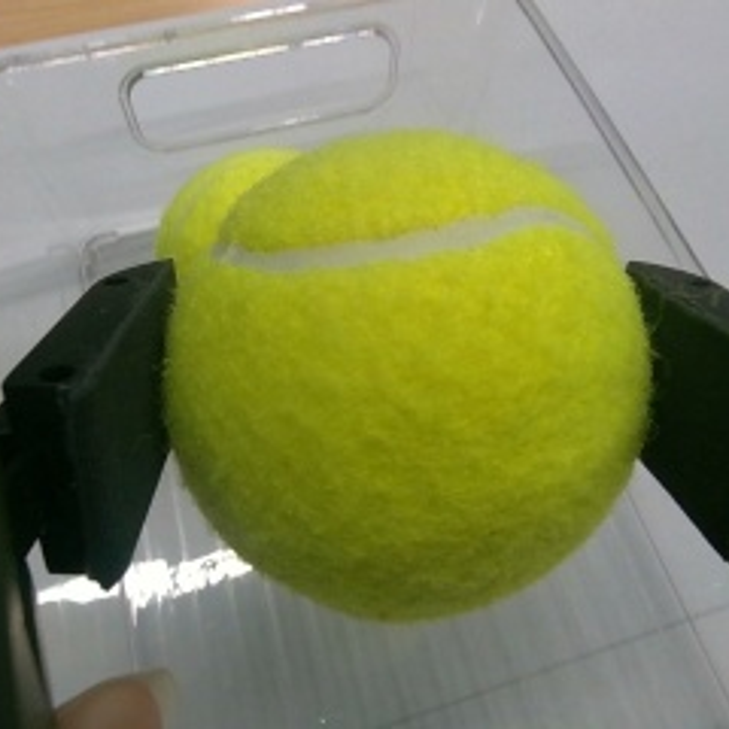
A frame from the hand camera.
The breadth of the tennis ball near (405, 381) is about 3 in.
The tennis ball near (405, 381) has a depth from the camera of 3 in.
